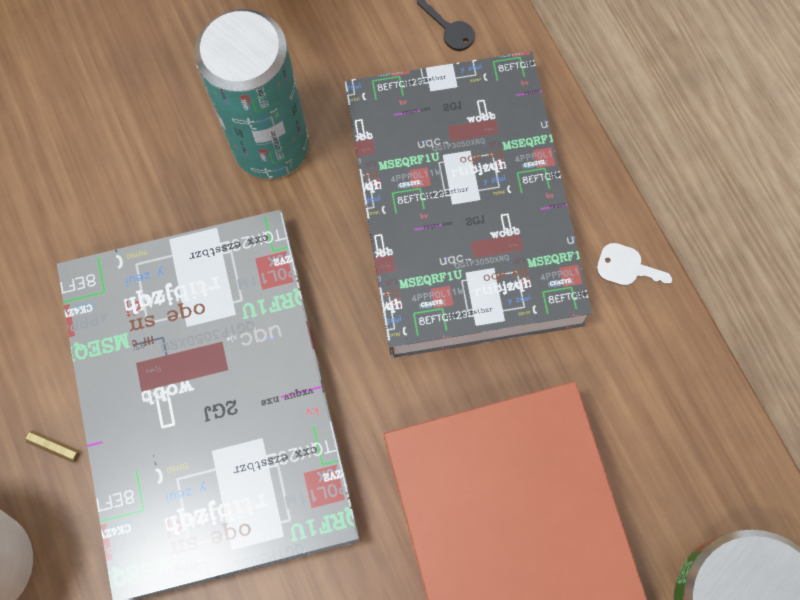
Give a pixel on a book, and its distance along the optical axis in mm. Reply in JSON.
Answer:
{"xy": [465, 205], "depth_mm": 683}

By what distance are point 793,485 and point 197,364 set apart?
1.242 feet

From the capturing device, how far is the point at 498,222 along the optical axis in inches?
26.74

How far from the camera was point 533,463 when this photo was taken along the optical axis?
2.046ft

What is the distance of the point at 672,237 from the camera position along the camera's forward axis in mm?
1370

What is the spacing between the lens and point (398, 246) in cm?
67.6

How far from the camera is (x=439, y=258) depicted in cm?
67.3

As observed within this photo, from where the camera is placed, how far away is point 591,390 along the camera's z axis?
0.676 meters

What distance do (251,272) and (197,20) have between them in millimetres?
208

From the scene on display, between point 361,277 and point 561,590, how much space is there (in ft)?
0.779

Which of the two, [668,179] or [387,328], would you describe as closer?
[387,328]

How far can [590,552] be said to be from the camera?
608mm

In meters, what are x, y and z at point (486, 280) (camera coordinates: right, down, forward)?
(0.055, -0.012, 0.668)

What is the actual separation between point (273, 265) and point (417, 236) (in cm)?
9.4

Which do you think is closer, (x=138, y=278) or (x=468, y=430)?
(x=468, y=430)

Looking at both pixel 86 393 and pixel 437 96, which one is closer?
pixel 86 393

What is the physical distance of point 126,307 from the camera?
0.671m

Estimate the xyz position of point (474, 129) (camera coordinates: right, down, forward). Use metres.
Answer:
(0.049, -0.113, 0.698)
